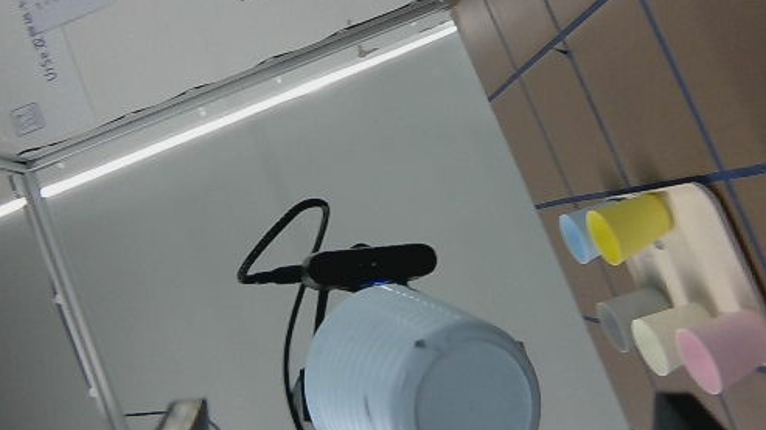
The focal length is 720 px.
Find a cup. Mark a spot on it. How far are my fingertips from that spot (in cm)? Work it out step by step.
Where the fingertips would meet: pixel (426, 412), depth ≈ 16.0 cm
Cup: pixel (623, 225), depth ≈ 91.4 cm
Ahead = object depth - fingertip depth = 91.4 - 16.0 = 75.4 cm
Right of the fingertips ≈ 30.5 cm
Down from the fingertips ≈ 3.6 cm
Total distance = sqrt(ahead^2 + right^2 + down^2) = sqrt(75.4^2 + 30.5^2 + 3.6^2) = 81.4 cm
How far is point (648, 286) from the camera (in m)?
1.069
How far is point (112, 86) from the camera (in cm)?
262.0
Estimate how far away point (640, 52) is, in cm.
83.1
